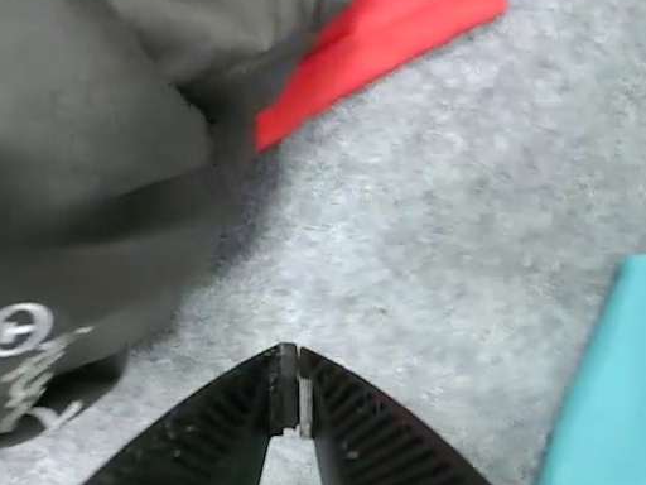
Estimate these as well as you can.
[request] Quick check: how far is point <369, 263> from point <372, 82>? [centimeters] Just the number.
[reply] 5.9
[request] Estimate the true distance between point <526, 312> and point <93, 284>. [centimeters] Just the number.
[reply] 14.3
[request] How far is point <95, 48> from point <302, 406>? [centimeters] Just the number.
[reply] 7.9
[request] In terms of distance from the camera, does point <369, 263> exceed point <302, 406>? (Y/N)
[reply] Y
